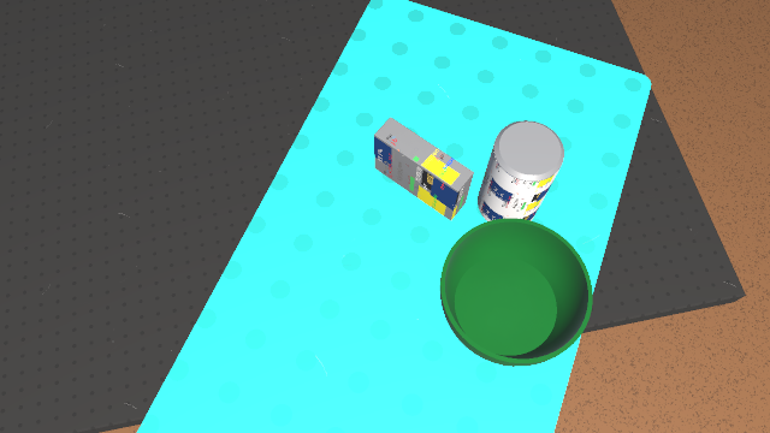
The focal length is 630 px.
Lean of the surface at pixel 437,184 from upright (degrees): 1
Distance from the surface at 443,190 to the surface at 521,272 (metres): 0.120
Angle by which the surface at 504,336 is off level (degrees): 0
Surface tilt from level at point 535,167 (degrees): 0
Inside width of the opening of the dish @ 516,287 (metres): 0.135
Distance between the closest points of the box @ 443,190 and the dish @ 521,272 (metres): 0.038
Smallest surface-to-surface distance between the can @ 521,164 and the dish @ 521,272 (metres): 0.013
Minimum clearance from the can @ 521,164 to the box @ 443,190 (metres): 0.013
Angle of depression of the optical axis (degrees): 66
